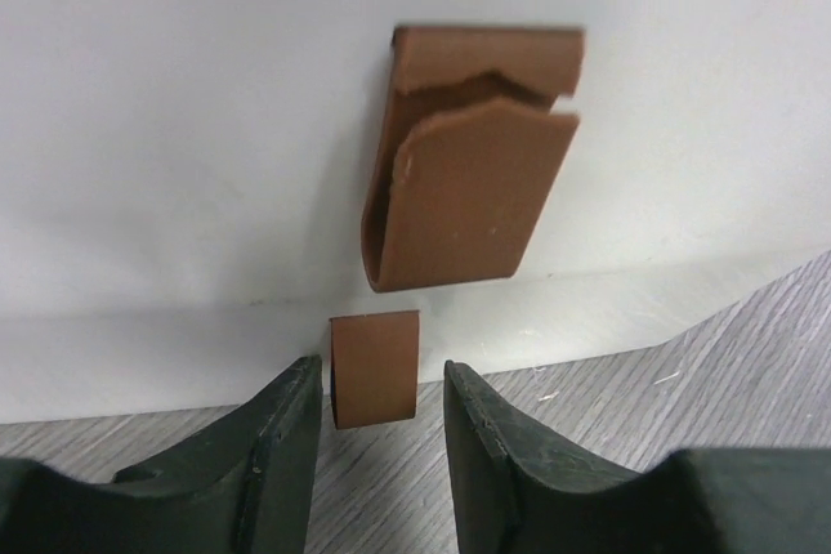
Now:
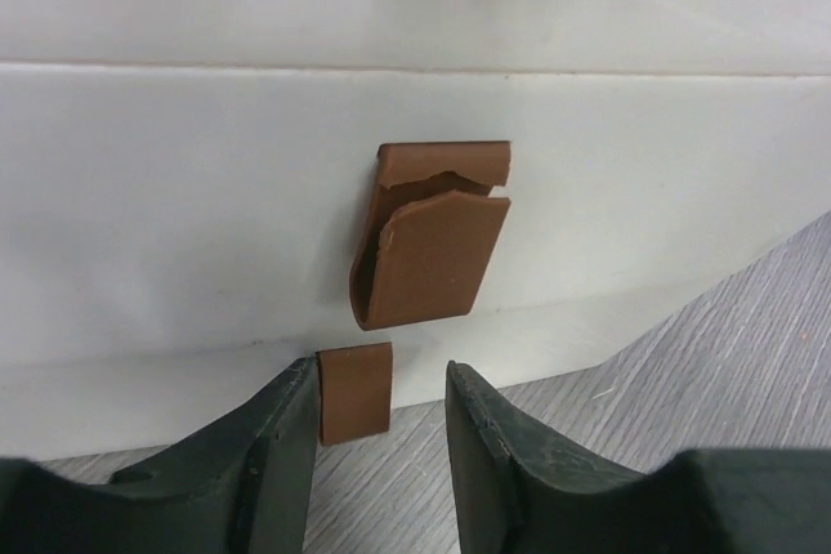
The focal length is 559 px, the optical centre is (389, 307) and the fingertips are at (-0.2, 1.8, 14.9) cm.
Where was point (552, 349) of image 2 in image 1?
[611, 324]
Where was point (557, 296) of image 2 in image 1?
[622, 262]
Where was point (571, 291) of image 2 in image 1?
[640, 257]
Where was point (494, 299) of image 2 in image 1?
[545, 261]
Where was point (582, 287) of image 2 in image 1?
[654, 252]
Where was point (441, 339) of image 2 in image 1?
[478, 308]
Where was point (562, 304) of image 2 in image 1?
[627, 272]
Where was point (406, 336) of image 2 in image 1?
[435, 303]
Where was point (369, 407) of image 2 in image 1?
[390, 389]
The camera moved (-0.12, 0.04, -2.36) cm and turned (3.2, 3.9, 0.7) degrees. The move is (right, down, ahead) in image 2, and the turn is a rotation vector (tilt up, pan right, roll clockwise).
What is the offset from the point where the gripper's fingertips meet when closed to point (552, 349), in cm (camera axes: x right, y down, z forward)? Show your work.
Same point in image 1: (611, 324)
Lens distortion: small, but the point shifts too little to triangulate reliably
Depth by eye ≈ 19.2 cm
Right of the camera = (x - centre x) · depth / focal length = (552 - 389) · 19.2 / 559 = 5.6 cm
Down from the camera = (y - centre y) · depth / focal length = (349 - 307) · 19.2 / 559 = 1.4 cm
From the fingertips = (right, down, depth) - fingertips = (5.6, 1.4, 19.2) - (-0.2, 1.8, 14.9) = (5.8, -0.4, 4.3) cm
Would closing now pinch that exact spot? no
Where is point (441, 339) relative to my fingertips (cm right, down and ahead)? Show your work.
Same point in image 1: (478, 308)
Lens distortion: small
With the camera's turn undone = (478, 308) rotated by (-3.2, -3.9, -0.7) degrees = (440, 338)
Shift in x = 440 - 441 = -1 px, too small to triangulate
Depth by eye ≈ 15.3 cm
Right of the camera = (x - centre x) · depth / focal length = (441 - 389) · 15.3 / 559 = 1.4 cm
Down from the camera = (y - centre y) · depth / focal length = (339 - 307) · 15.3 / 559 = 0.9 cm
From the fingertips = (right, down, depth) - fingertips = (1.4, 0.9, 15.3) - (-0.2, 1.8, 14.9) = (1.6, -0.9, 0.4) cm
Would closing now pinch that exact spot? maybe
